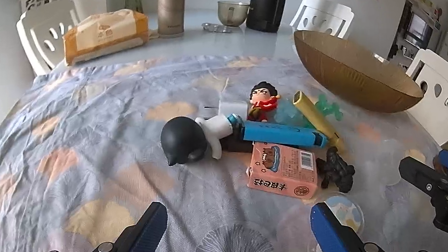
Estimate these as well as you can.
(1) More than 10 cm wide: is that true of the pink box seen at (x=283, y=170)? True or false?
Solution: false
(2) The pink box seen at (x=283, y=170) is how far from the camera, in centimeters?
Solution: about 16.2 cm
